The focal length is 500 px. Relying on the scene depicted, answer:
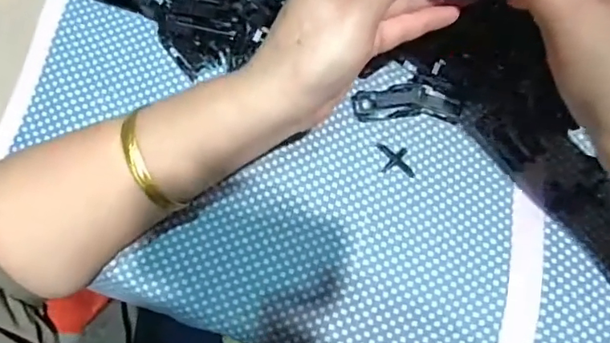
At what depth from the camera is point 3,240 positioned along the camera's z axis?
242mm

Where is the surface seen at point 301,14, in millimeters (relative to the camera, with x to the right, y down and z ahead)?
(-2, -70, 224)

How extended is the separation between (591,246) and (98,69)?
321 millimetres

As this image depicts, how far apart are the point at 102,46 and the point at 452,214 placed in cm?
24.7

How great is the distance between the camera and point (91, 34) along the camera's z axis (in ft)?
1.083

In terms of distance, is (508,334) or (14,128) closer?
(508,334)

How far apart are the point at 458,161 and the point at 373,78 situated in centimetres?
7.5

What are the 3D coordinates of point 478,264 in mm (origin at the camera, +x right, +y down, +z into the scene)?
(101, 54, 293)

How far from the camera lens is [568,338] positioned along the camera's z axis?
280 mm

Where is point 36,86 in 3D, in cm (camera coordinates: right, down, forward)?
(-17.0, -5.4, 32.0)

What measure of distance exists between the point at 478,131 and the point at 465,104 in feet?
0.062

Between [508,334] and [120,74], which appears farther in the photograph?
[120,74]

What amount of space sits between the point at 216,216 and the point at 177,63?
105 millimetres

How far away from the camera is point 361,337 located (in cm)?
28.0

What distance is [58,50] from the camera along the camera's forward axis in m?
0.325

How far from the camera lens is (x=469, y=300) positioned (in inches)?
11.29

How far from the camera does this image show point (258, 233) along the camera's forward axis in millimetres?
296

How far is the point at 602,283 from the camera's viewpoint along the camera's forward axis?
0.944ft

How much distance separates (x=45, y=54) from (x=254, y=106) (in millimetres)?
178

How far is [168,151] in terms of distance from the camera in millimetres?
237
